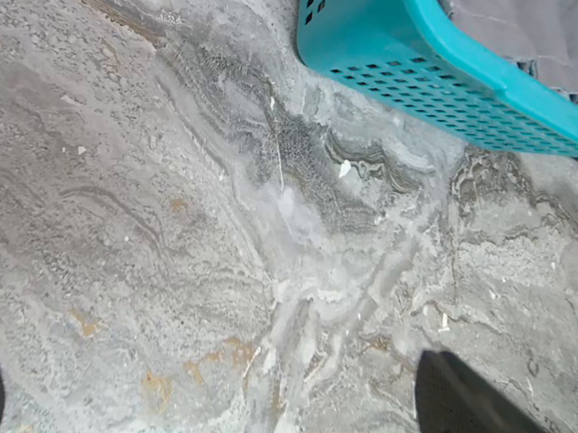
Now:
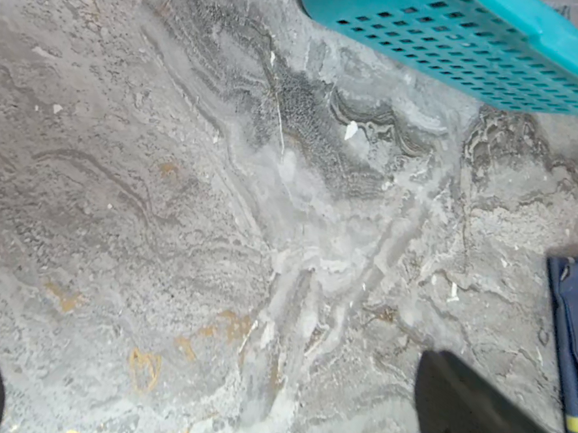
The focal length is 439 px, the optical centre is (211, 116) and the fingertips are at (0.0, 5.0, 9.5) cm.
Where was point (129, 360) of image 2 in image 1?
[143, 383]
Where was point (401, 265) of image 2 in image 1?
[394, 296]
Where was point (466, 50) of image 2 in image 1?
[446, 97]
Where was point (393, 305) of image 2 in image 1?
[387, 334]
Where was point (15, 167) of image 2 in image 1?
[44, 203]
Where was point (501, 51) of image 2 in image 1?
[477, 99]
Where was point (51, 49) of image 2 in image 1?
[77, 97]
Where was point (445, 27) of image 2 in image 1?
[426, 78]
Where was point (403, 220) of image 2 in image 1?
[395, 253]
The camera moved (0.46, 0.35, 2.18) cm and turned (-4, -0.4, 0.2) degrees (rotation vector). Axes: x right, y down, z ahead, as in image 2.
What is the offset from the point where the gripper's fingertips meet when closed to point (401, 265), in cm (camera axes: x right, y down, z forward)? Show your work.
In image 1: (394, 296)
Lens distortion: small
Without the rotation = (394, 296) rotated by (4, 0.4, -0.2) degrees = (393, 261)
Parallax in x = 393 - 401 = -8 px, too small to triangulate
Depth by eye ≈ 24.7 cm
Right of the camera ≈ 10.7 cm
Down from the camera ≈ 7.8 cm
Offset = (right, down, depth) - fingertips = (10.7, 7.8, 24.7) - (0.0, 5.0, 9.5) = (10.7, 2.8, 15.2) cm
Between the fingers? no
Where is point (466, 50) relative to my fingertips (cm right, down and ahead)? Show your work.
In image 1: (446, 97)
Lens distortion: small
Without the rotation = (446, 97) rotated by (4, 0.4, -0.2) degrees = (451, 65)
Parallax in x = 451 - 466 = -15 px
Pixels from centre = 451 - 211 = 240 px
Depth = (focal length * move right - pixels from centre * move ahead) / parallax = (439 * 0.46 - 240 * 2.18) / (-15) = (201.94 - 523.2) / (-15) = -321.26 / (-15) = 21.4 cm
Right of the camera ≈ 12.4 cm
Down from the camera ≈ -3.0 cm
Offset = (right, down, depth) - fingertips = (12.4, -3.0, 21.4) - (0.0, 5.0, 9.5) = (12.4, -8.0, 11.9) cm
Between the fingers? no
